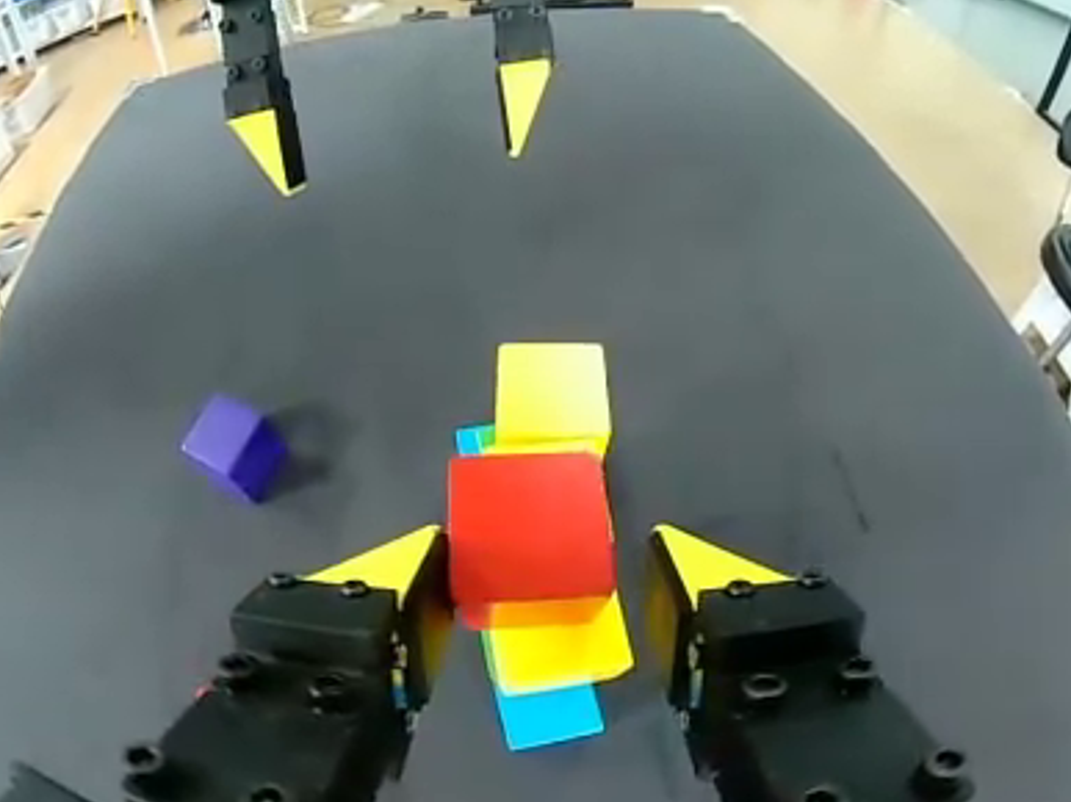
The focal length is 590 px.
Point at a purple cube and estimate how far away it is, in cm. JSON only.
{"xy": [239, 452], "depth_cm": 20.0}
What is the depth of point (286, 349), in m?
0.269
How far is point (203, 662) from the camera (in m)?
0.168
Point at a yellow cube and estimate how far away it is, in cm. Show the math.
Position in the image: (554, 399)
Opposite edges: (496, 401), (607, 401)
Span in the image = 607 - 496 = 111 px
Real span ≈ 2.9 cm
Depth = focal length × real span / span in the image = 590 × 2.9 / 111 = 15.4 cm
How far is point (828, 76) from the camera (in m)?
2.236
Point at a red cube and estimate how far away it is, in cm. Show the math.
Position in the image: (529, 515)
Opposite edges: (450, 535), (610, 524)
Span in the image = √((610 - 450)² + (535 - 524)²) = 160 px
Real span ≈ 2.9 cm
Depth = focal length × real span / span in the image = 590 × 2.9 / 160 = 10.7 cm
